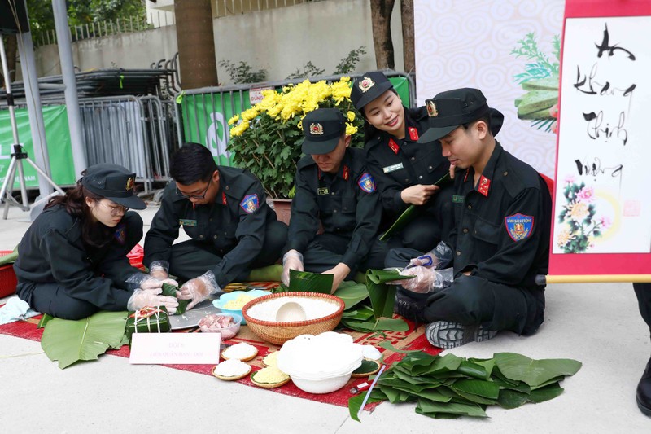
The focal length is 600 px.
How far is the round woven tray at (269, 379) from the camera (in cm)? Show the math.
Edge pixels: (250, 378), (289, 378)
Physical span ≈ 16.2 cm
Apparent span = 289 - 250 = 39 px
Distance from the camera = focal length * physical span / apparent span = 600 * 16.2 / 39 = 249.2 cm
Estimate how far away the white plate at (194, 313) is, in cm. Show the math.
Edge pixels: (171, 328), (219, 309)
Physical span ≈ 27.9 cm
Apparent span = sqrt((219 - 171)^2 + (328 - 309)^2) = 52 px
Distance from the camera = focal length * physical span / apparent span = 600 * 27.9 / 52 = 321.9 cm
